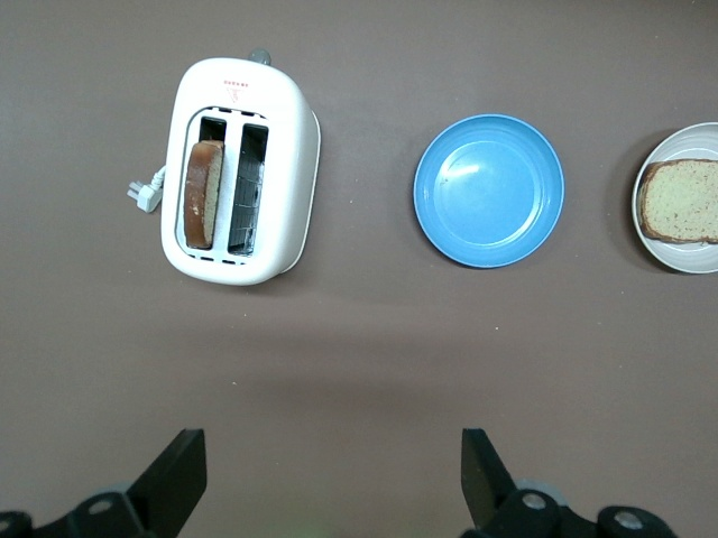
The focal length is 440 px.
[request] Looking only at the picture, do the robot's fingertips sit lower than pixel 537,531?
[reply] No.
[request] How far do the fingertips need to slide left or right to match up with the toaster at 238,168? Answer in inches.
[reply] The lateral shift required before the jaws line up with the toaster at 238,168 is 4.5 in left.
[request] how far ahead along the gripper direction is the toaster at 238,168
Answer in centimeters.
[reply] Only counting the approach direction, the toaster at 238,168 is forward of the fingertip plane by 28.5 cm.
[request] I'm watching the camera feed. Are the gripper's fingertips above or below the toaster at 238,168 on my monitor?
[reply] In the picture, the gripper's fingertips are below the toaster at 238,168.
